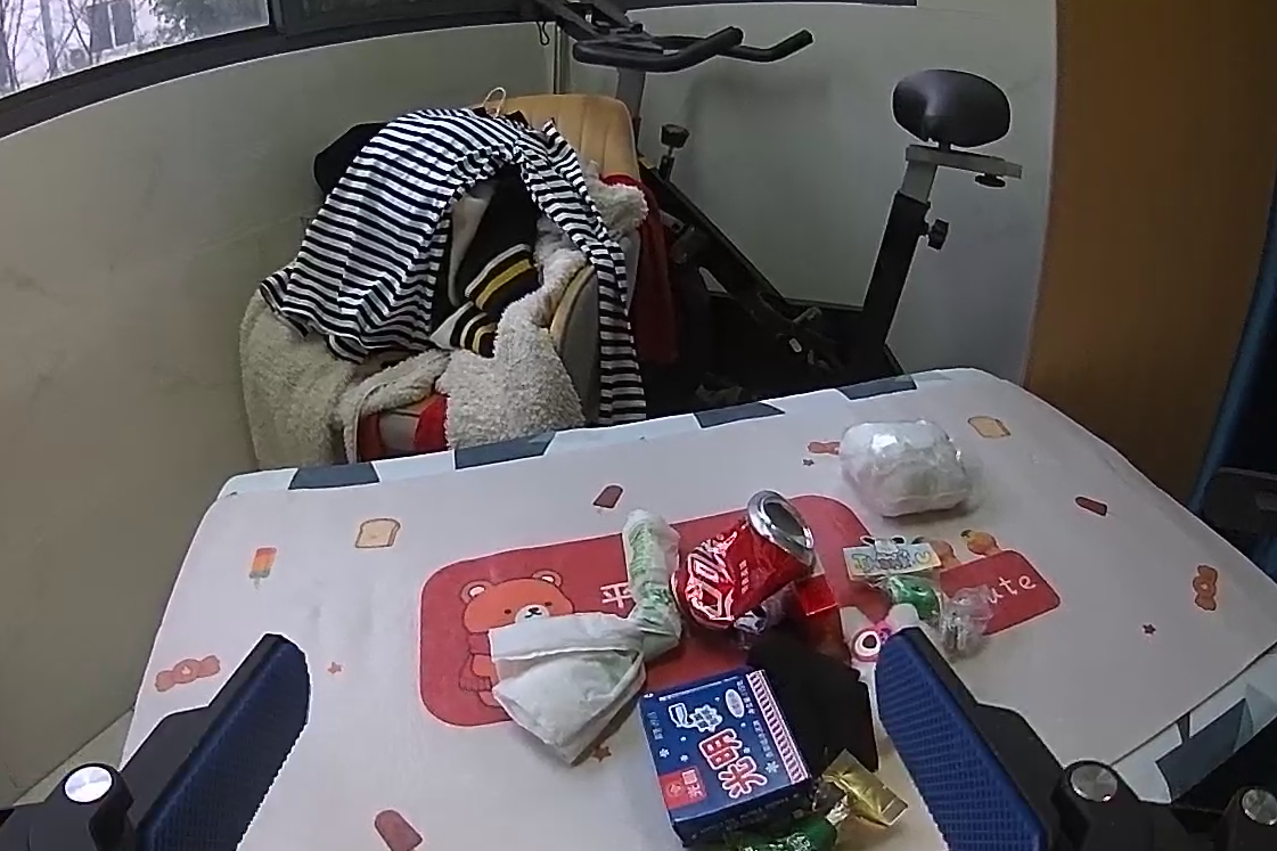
- Looking at the picture, what's the actual width of the crushed red can located at (746, 564)?
- roughly 10.4 centimetres
- Which one is more distant from the lens: the exercise bike or the blue carton?
- the exercise bike
- The crushed red can located at (746, 564) is how far from the camera?
- roughly 49.1 centimetres
